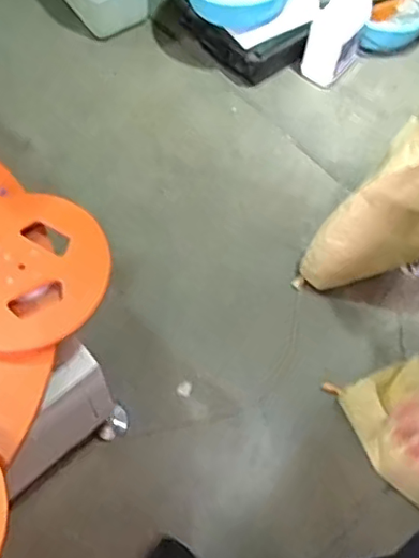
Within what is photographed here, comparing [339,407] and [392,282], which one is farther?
[392,282]

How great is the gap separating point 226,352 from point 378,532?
47.3cm

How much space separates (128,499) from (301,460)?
1.208 feet

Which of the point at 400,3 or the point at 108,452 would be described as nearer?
the point at 108,452

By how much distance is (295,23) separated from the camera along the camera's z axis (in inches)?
65.43

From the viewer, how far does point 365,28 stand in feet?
5.572

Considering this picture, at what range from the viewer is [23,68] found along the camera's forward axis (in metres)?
1.775

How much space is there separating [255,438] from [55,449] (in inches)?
16.51

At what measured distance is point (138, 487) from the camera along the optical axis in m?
1.273

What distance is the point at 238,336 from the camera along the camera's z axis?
1.439 m

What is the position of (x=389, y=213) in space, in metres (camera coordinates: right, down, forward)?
(0.352, -0.130, 1.205)

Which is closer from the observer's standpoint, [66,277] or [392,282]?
[66,277]

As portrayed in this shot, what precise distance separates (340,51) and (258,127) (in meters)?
0.316

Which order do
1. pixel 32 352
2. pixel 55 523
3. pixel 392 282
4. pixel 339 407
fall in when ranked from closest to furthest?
pixel 32 352
pixel 55 523
pixel 339 407
pixel 392 282

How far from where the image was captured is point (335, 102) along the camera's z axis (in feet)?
5.630

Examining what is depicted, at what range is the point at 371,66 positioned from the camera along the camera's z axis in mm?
1757

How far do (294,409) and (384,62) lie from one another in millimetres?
1049

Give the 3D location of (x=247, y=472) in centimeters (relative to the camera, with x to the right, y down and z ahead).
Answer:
(7.7, 40.2, 129.9)

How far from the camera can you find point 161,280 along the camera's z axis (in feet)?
4.863

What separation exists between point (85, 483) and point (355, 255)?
0.731m

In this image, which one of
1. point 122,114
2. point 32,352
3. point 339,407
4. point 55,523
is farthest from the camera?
point 122,114

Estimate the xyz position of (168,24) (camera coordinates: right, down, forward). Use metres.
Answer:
(-0.122, -0.763, 1.781)

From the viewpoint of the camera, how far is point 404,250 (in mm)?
1329
